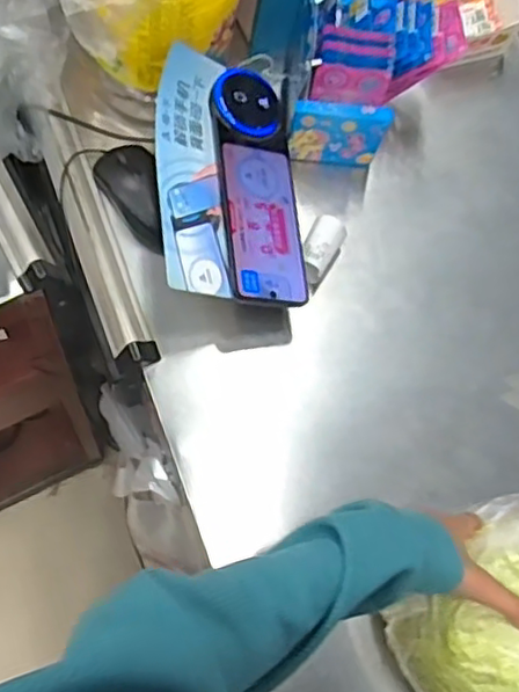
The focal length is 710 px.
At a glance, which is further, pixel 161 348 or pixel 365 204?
pixel 365 204

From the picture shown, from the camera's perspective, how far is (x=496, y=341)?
2.387 ft

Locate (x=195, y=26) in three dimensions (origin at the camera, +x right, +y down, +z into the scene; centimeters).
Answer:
(-6.0, -27.0, 64.3)

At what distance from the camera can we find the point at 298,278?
2.141 ft

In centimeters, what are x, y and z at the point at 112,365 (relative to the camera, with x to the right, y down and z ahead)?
(-14.2, 2.1, 66.9)

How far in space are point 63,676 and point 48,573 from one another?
3.991ft

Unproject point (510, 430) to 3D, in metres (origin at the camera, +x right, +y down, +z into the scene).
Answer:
(0.229, 0.084, 0.695)

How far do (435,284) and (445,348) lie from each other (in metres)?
0.067

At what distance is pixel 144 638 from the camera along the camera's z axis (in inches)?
12.25

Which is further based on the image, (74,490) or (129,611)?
(74,490)

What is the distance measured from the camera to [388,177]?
2.521 feet

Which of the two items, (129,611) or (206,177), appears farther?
(206,177)

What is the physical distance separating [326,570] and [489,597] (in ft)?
0.459

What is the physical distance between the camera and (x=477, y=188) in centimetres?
78.2

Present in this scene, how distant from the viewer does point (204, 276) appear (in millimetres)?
622

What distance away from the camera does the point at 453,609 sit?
519 millimetres

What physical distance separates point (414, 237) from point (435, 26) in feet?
0.629

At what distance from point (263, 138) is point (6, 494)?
37.59 inches

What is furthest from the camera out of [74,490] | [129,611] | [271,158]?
[74,490]

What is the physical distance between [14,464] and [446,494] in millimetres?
954

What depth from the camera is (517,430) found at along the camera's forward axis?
69.5cm

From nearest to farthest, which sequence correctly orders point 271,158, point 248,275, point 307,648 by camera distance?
point 307,648 < point 248,275 < point 271,158

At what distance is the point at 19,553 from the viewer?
136.4cm
